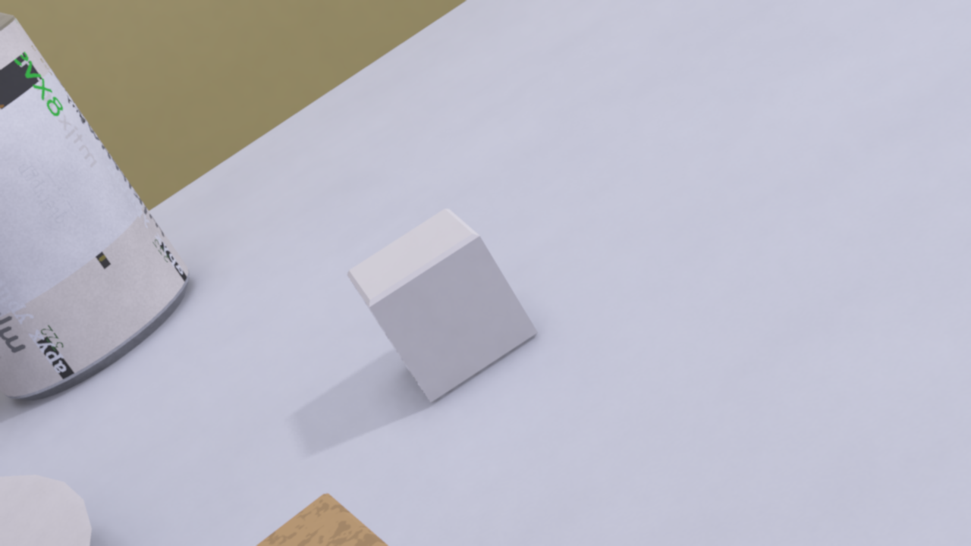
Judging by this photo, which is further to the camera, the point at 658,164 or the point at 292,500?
the point at 658,164

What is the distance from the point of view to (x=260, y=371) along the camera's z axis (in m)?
0.403

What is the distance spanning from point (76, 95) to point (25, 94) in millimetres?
374

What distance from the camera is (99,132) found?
2.732 feet

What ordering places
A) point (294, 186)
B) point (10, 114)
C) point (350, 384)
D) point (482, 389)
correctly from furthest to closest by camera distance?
point (294, 186) → point (10, 114) → point (350, 384) → point (482, 389)

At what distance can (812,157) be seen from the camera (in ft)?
1.101

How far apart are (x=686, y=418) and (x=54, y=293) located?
0.866 feet

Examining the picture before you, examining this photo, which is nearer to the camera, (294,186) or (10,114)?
(10,114)

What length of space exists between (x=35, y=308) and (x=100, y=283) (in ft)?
0.070

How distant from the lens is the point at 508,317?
1.071ft

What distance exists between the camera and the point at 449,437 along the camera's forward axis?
30.9cm

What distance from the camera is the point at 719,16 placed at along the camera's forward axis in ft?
1.520

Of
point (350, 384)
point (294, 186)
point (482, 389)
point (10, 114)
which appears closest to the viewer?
point (482, 389)

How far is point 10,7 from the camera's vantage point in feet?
2.640

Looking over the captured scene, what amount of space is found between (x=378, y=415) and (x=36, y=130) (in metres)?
0.186

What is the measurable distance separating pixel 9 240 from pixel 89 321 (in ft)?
0.116

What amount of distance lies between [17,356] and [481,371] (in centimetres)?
20.8

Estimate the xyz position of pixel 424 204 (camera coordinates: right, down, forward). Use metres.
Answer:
(-0.019, -0.021, 0.455)

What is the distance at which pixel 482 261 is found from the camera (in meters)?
0.322

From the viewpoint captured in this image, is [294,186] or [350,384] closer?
[350,384]

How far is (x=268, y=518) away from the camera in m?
0.321

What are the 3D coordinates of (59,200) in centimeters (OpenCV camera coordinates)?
(-13.3, -2.3, 46.6)

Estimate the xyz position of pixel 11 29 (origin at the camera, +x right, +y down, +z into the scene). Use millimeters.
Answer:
(-149, -77, 469)
